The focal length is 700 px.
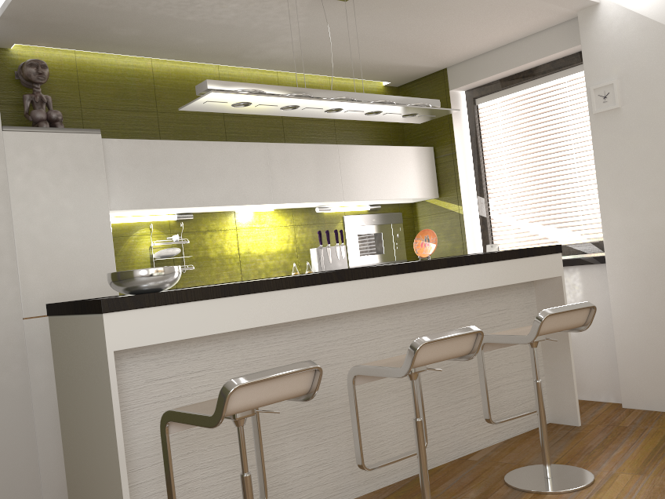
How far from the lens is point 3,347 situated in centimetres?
352

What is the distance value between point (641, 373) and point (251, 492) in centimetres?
319

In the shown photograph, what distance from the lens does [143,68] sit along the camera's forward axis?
467 cm

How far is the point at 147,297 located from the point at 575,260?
3.35m

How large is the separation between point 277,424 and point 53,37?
2608mm

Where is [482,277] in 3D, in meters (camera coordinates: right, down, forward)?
(0.83, 0.15, 3.88)

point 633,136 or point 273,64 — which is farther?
point 273,64

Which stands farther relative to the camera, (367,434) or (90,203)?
(90,203)

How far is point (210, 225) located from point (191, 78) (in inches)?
41.0

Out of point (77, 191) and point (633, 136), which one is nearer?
point (77, 191)

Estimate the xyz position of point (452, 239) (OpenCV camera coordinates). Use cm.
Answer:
(101, -8, 585)

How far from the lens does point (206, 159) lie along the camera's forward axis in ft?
14.9

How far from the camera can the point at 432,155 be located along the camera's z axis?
19.4ft

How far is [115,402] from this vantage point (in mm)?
2508

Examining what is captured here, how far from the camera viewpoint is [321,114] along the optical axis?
3798 millimetres

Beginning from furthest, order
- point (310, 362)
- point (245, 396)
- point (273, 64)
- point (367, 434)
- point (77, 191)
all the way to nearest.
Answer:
point (273, 64), point (77, 191), point (367, 434), point (310, 362), point (245, 396)

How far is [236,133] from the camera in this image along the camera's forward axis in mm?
5093

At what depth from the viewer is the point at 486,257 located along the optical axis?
12.8 feet

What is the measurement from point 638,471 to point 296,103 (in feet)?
8.09

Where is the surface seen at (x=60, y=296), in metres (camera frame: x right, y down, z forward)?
(-1.48, 0.26, 3.73)

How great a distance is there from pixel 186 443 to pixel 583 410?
2.95 m

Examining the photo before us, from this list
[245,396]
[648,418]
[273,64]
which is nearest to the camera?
[245,396]

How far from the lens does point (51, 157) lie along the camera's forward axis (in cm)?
377
